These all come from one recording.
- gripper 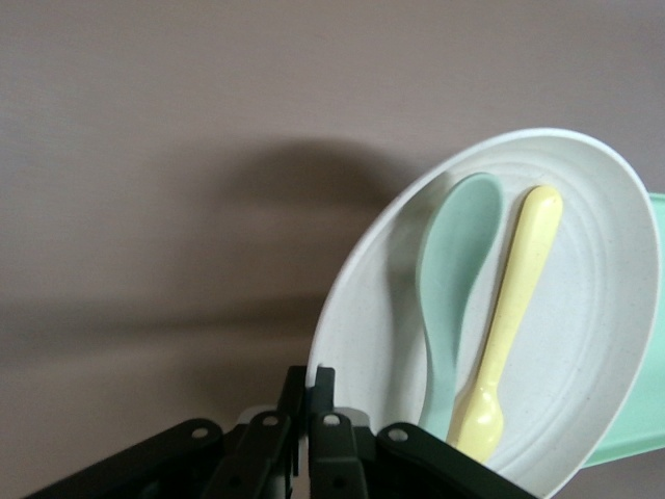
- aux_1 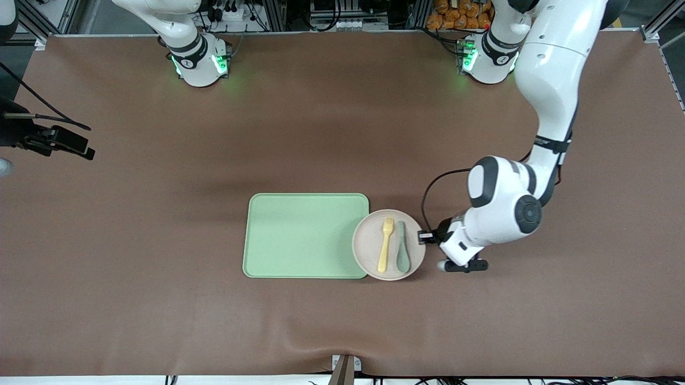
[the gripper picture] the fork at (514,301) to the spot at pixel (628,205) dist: 2.5 in
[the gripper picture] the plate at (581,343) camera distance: 8.3 in
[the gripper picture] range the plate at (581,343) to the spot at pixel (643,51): 9.7 in
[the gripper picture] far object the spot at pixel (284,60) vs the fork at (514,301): the spot at pixel (284,60)
